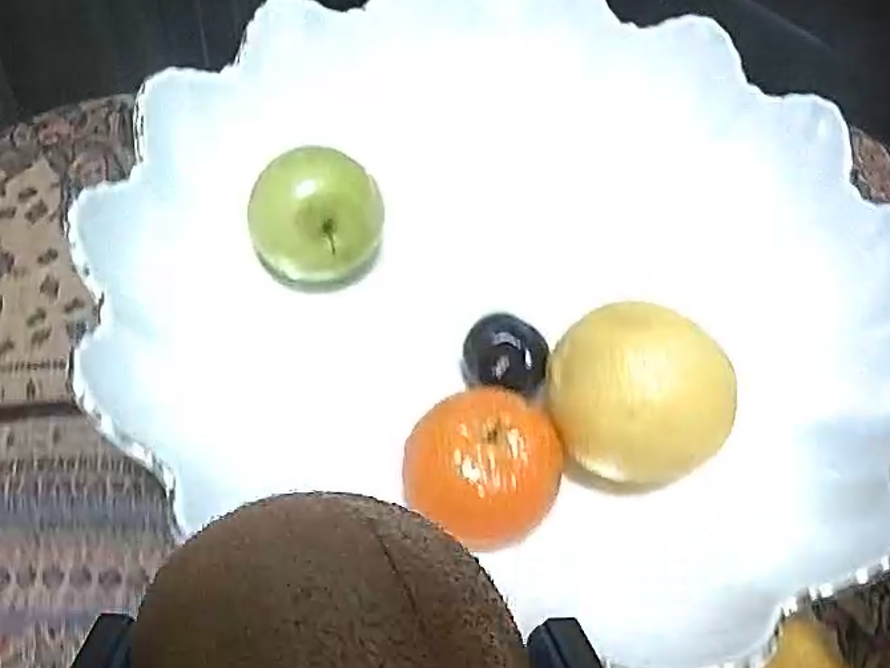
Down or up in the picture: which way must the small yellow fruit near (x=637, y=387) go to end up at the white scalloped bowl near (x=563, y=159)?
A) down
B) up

B

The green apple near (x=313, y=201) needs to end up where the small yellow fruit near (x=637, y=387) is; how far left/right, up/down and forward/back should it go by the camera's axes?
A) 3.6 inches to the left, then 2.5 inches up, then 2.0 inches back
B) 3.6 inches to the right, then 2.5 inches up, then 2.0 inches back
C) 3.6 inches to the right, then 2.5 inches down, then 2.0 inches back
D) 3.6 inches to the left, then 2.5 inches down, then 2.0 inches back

C

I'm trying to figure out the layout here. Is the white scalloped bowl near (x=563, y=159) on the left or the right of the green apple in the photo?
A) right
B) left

A

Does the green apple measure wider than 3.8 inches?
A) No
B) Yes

A

